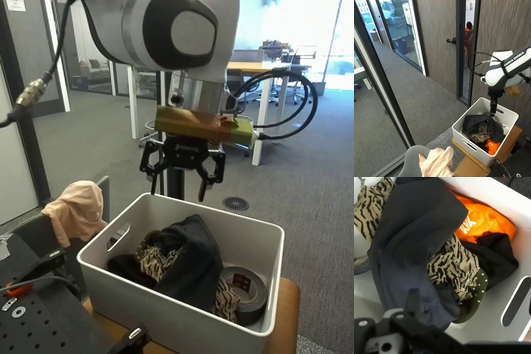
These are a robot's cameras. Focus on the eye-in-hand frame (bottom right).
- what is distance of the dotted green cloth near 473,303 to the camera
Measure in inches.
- Somewhere near 14.8 inches.
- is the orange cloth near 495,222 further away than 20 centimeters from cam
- yes
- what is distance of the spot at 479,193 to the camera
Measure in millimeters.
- I'd estimate 325 millimeters.
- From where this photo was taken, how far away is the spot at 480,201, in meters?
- The spot at 480,201 sits about 0.370 meters away.
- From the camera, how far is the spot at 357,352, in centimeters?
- Approximately 8.5 centimeters.
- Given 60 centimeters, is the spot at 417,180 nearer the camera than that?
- yes
